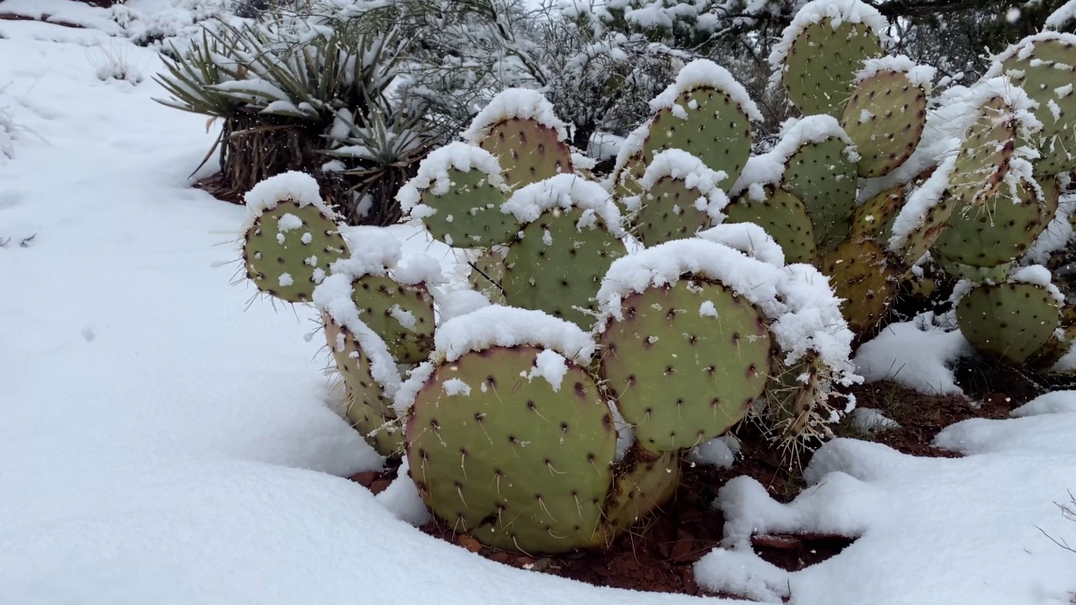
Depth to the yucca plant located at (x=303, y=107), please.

I'd say 1.71 m.

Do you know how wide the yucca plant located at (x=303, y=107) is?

Just about 0.60 m.

